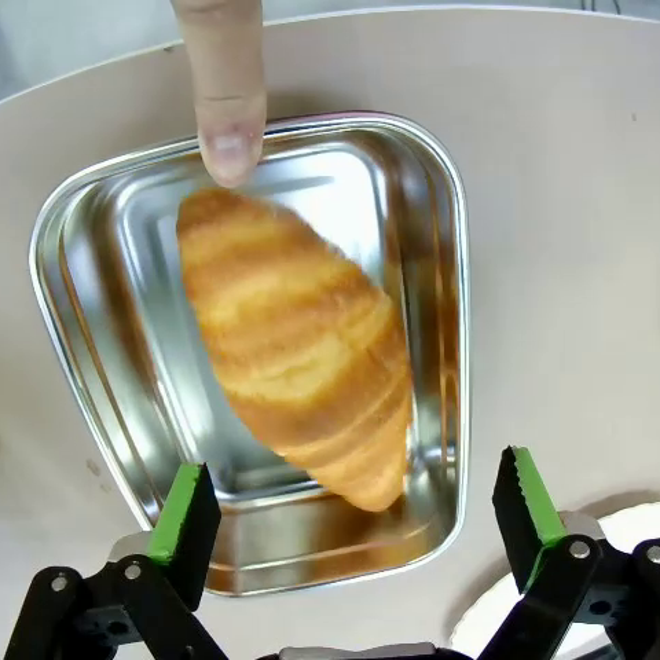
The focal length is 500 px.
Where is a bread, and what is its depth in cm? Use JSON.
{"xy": [293, 363], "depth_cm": 16.1}
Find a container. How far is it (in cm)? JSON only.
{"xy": [435, 206], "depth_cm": 15.0}
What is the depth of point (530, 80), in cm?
16.9
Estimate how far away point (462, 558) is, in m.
0.295
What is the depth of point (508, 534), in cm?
12.0
